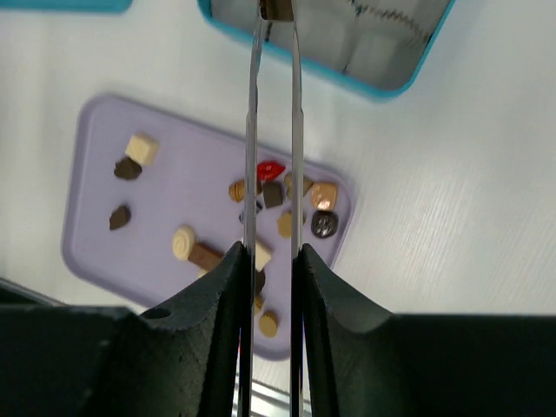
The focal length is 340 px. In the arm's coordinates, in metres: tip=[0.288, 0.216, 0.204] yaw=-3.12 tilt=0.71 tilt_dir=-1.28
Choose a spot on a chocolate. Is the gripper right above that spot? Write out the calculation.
Chocolate: at (325, 221)
Going straight down, the gripper lands at: (319, 190)
Gap right in the image: about 0.006 m
Gap up in the image: about -0.027 m
Image right, in the arm's axes = (cos(yaw), sin(yaw)) = (cos(-3.12), sin(-3.12)) = (-1.000, -0.022)
Image up, in the arm's axes = (-sin(yaw), cos(yaw)) = (0.022, -1.000)
Move = gap right * image right + gap up * image up = 0.006 * (-1.000, -0.022) + (-0.027) * (0.022, -1.000) = (-0.007, 0.027) m
Goal = tip + move = (0.288, 0.216) + (-0.007, 0.027) = (0.281, 0.243) m
Length of the move = sqrt((-0.007)^2 + 0.027^2) = 0.028 m
Lined up (within 0.02 m)? 0.028 >= 0.02, so no
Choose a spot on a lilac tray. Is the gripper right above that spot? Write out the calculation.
Lilac tray: at (182, 188)
Going straight down, the gripper lands at: (319, 190)
Gap right in the image: about -0.146 m
Gap up in the image: about -0.004 m
Image right, in the arm's axes = (cos(yaw), sin(yaw)) = (cos(-3.12), sin(-3.12)) = (-1.000, -0.022)
Image up, in the arm's axes = (-sin(yaw), cos(yaw)) = (0.022, -1.000)
Move = gap right * image right + gap up * image up = -0.146 * (-1.000, -0.022) + (-0.004) * (0.022, -1.000) = (0.146, 0.007) m
Goal = tip + move = (0.288, 0.216) + (0.146, 0.007) = (0.434, 0.223) m
Length of the move = sqrt(0.146^2 + 0.007^2) = 0.146 m
Lined up (within 0.02 m)? 0.146 >= 0.02, so no
